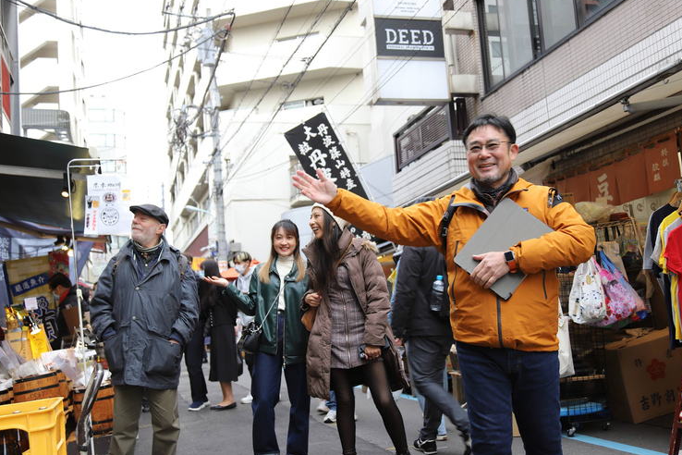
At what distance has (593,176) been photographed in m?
7.48

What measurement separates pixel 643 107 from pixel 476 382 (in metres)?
3.70

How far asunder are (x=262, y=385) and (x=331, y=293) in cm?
96

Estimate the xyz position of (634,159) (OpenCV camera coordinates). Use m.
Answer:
(3.37, -0.78, 6.79)

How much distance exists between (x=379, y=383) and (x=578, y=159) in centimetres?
516

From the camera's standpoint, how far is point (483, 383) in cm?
277

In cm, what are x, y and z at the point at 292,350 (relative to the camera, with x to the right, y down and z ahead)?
(-40, 100, 482)

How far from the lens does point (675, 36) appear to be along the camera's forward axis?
649 cm

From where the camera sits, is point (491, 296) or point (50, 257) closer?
point (491, 296)

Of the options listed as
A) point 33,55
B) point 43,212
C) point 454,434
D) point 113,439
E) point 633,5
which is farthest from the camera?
point 33,55

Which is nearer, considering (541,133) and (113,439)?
(113,439)

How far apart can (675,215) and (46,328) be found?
32.7 ft

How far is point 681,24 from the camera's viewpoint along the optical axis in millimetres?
6385

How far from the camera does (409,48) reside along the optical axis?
10.6m

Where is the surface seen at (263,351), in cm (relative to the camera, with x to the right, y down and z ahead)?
(-64, 103, 488)

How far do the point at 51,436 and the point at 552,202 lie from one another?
305 centimetres

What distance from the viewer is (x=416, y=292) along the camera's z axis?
17.3ft

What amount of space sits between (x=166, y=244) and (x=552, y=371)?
3.22m

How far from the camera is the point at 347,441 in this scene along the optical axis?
438 centimetres

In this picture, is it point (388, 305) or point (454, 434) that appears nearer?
point (388, 305)

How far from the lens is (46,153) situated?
23.1 feet

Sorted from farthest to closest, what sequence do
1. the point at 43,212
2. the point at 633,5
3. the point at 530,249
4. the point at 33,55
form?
the point at 33,55 → the point at 43,212 → the point at 633,5 → the point at 530,249

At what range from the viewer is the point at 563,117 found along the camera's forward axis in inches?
338
